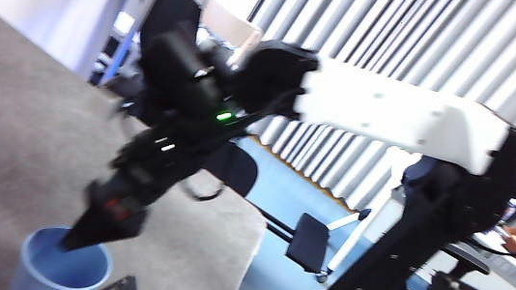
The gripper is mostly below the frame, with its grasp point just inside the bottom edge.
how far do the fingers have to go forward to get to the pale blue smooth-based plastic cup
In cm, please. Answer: The pale blue smooth-based plastic cup is 23.8 centimetres ahead.
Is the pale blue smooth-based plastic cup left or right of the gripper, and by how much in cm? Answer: For the pale blue smooth-based plastic cup: 20.9 centimetres to the left.
